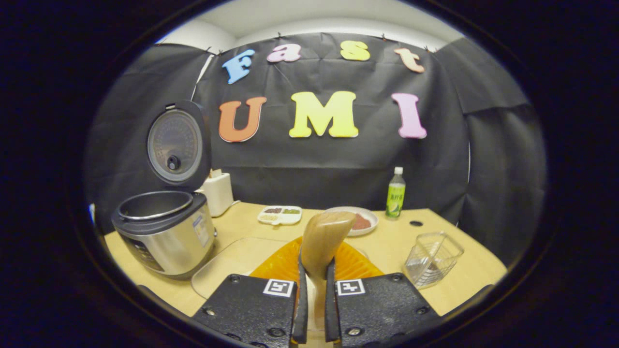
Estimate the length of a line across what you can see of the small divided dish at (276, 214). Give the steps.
Actual size ~ 16.4 cm
Opposite edges: (258, 215), (301, 215)
Apparent size = 301 - 258 = 43 px
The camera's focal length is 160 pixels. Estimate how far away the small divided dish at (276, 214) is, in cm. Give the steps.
Distance from the camera = focal length * actual size / apparent size = 160 * 16.4 / 43 = 61.0 cm
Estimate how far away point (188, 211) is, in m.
0.205
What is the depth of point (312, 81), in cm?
72.7
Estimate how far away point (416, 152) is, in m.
0.671
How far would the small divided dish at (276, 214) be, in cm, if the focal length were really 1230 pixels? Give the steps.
Distance from the camera = focal length * actual size / apparent size = 1230 * 16.4 / 43 = 469.1 cm
